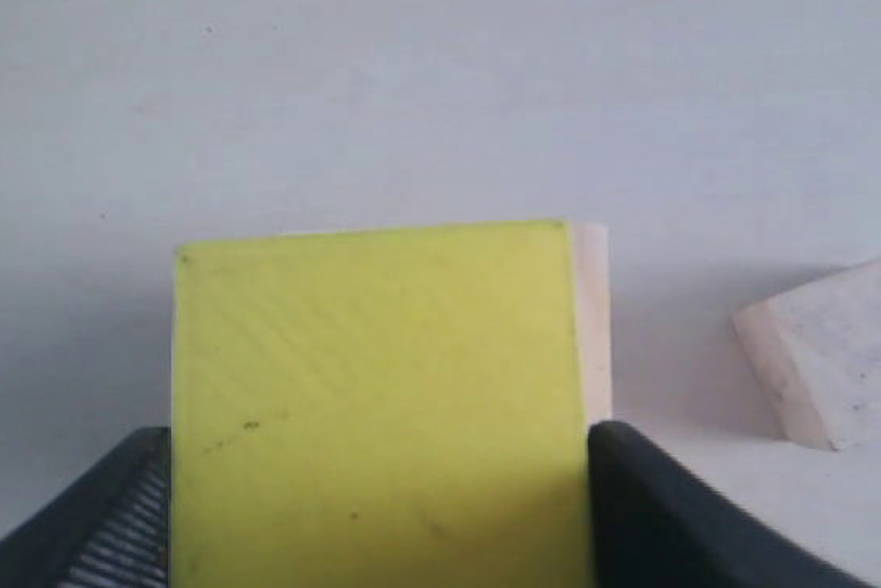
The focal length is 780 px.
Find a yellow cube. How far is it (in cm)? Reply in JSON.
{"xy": [382, 490], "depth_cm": 10.7}
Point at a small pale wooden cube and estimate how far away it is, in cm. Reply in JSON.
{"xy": [812, 336], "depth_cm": 19.4}
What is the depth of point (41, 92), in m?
0.307
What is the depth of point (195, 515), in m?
0.110
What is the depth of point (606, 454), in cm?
10.8
